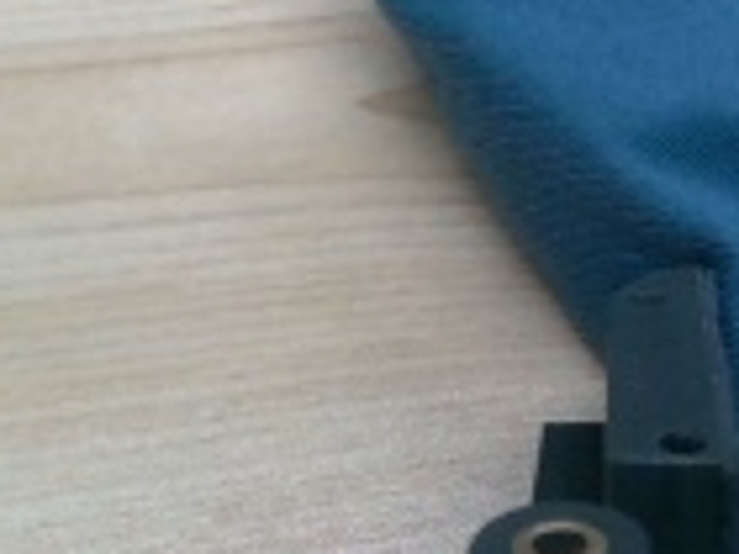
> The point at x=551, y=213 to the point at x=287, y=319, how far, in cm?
3.2 cm.
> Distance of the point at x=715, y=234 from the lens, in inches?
3.8 in.
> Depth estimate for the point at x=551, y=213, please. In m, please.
0.104 m.
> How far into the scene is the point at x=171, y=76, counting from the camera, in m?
0.141 m.
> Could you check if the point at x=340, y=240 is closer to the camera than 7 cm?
No.
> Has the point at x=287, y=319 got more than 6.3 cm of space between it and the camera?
Yes.
